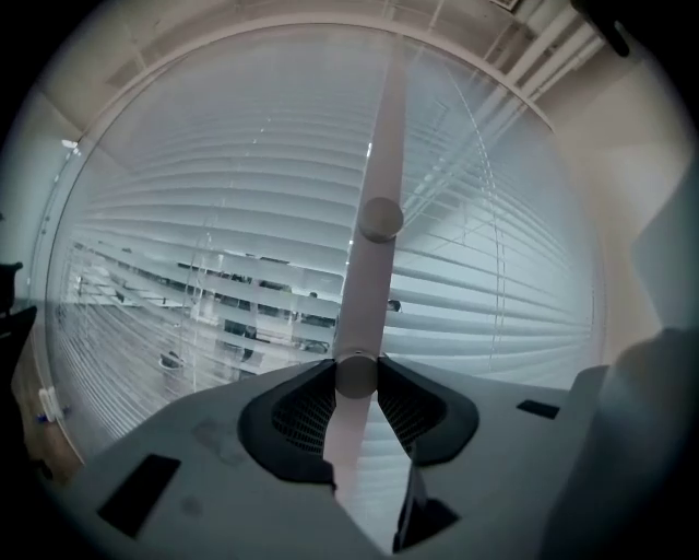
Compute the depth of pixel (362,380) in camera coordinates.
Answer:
It's about 95 mm away.
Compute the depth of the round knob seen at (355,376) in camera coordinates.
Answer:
It's about 95 mm away.
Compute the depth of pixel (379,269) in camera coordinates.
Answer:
It's about 111 mm away.
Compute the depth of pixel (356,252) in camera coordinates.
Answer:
It's about 110 mm away.
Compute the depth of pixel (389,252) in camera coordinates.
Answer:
It's about 111 mm away.
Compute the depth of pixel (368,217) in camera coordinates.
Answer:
It's about 105 mm away.
